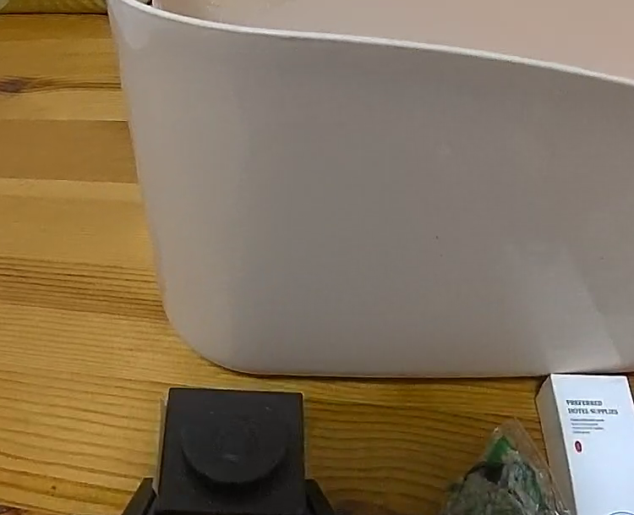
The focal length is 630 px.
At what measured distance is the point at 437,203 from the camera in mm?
134

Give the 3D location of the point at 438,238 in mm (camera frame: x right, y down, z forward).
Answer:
(28, -5, 143)

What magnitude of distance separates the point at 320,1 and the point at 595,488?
0.24 metres

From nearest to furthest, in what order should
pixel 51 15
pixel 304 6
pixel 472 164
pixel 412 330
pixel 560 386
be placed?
pixel 472 164 → pixel 412 330 → pixel 560 386 → pixel 304 6 → pixel 51 15

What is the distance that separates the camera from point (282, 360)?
0.18 meters

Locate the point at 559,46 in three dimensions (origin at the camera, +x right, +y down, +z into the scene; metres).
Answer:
(0.136, -0.119, 0.320)

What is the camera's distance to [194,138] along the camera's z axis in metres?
0.12

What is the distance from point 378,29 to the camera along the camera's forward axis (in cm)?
30.6

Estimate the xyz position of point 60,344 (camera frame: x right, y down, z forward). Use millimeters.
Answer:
(-85, 28, 195)

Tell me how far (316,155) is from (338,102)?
1.3 centimetres

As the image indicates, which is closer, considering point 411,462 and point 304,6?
point 411,462

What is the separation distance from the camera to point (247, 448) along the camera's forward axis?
12.5 cm

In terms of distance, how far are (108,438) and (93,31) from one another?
0.945 ft

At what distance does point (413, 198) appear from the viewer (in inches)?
5.20

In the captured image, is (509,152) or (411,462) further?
(411,462)

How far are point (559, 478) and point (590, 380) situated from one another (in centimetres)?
3.7

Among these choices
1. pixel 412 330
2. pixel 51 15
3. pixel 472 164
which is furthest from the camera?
pixel 51 15

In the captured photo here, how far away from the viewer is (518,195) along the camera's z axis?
5.21 inches

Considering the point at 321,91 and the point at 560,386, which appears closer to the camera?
the point at 321,91

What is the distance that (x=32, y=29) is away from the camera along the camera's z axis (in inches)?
14.50

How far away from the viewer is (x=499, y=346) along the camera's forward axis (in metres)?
0.18

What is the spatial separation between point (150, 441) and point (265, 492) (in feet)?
0.22

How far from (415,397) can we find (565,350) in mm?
51
